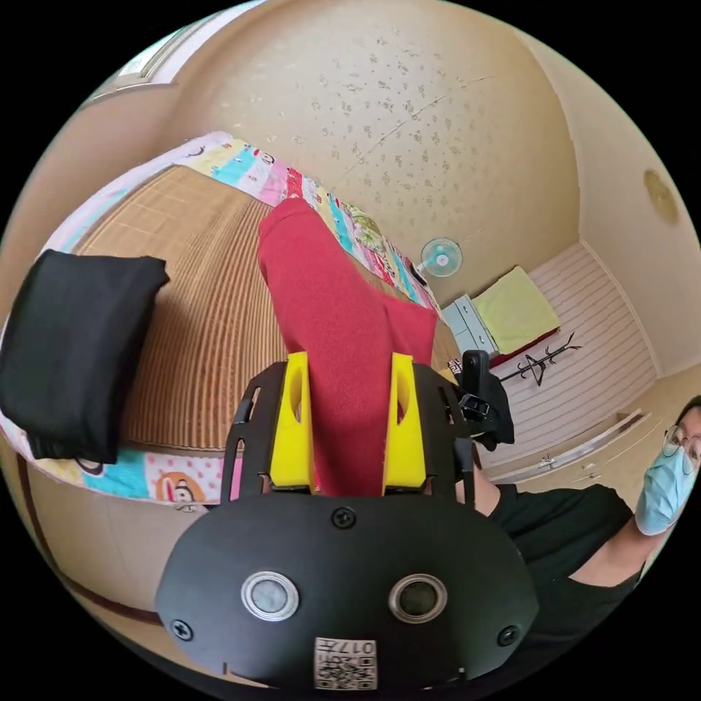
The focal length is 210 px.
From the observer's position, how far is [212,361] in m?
0.337

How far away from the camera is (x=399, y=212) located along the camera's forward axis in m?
1.575

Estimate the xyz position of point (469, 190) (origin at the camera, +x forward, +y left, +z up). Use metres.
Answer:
(1.376, -1.081, 1.576)

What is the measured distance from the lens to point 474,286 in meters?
2.587

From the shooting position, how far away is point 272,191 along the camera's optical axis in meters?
0.776

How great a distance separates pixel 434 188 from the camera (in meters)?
1.373

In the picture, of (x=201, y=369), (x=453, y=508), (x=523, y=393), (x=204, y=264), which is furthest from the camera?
(x=523, y=393)

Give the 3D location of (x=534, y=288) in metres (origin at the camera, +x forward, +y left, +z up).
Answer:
(2.065, -2.430, 0.930)

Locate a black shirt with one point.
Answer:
(562, 526)

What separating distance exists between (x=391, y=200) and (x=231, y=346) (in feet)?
5.962

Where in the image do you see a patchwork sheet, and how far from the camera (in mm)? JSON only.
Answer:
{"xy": [343, 219], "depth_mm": 1260}

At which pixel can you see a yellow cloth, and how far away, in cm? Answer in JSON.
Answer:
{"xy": [515, 310], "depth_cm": 224.8}

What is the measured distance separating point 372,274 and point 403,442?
1.158m

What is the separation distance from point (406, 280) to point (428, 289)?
20.27 inches

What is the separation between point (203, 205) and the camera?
44.2cm

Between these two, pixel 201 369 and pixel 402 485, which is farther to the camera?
pixel 201 369

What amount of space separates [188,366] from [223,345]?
8.5 centimetres

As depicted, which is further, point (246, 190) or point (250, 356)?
point (246, 190)

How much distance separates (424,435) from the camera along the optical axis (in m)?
0.075

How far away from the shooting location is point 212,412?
300 millimetres
